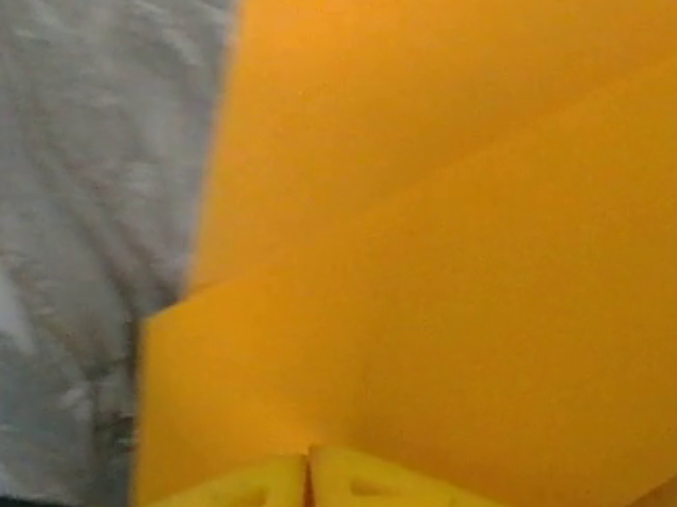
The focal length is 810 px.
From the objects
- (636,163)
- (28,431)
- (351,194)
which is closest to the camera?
(636,163)

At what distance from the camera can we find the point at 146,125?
0.115 metres

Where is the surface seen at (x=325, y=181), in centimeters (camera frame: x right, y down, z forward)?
(-0.2, -0.8, 9.4)

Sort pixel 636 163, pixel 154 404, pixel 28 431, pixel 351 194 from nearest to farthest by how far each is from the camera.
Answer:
1. pixel 636 163
2. pixel 351 194
3. pixel 154 404
4. pixel 28 431

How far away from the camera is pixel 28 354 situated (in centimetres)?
15.0

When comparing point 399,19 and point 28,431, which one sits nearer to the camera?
point 399,19

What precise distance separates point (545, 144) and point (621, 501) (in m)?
0.034

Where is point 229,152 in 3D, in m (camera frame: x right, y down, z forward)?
(-0.014, -0.013, 0.104)

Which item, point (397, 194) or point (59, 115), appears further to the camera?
point (59, 115)

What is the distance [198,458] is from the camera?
11.5 cm

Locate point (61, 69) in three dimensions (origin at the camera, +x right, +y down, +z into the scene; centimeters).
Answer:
(-4.4, -2.9, 12.4)

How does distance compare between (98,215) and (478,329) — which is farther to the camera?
(98,215)

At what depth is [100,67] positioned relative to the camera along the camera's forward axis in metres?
0.118

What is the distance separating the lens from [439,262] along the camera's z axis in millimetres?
85

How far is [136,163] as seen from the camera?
4.65 inches

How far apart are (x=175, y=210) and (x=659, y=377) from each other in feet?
0.225

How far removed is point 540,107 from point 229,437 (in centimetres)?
6.0

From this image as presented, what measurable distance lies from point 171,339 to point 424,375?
0.041 m

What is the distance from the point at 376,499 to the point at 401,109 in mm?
39

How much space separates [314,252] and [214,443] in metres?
0.033

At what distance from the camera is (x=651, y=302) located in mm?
73

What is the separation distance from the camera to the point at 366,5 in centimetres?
8.6

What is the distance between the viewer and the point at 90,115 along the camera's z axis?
12.2 centimetres
